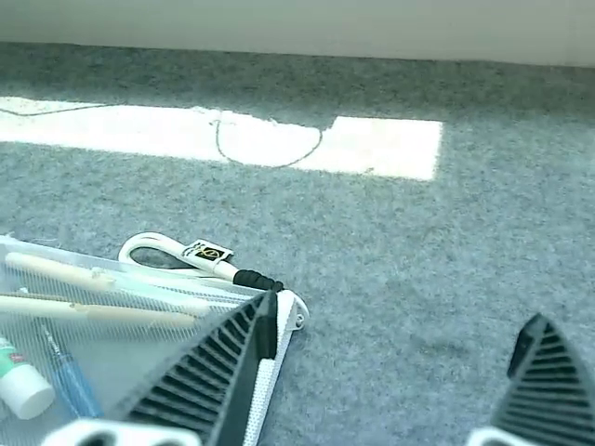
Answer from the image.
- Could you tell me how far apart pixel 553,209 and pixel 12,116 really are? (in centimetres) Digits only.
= 48.5
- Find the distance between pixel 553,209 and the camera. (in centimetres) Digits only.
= 31.6
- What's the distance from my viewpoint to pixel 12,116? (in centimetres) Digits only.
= 40.2
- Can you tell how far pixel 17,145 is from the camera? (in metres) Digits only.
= 0.375
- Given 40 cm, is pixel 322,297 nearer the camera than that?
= yes
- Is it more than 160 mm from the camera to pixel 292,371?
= yes
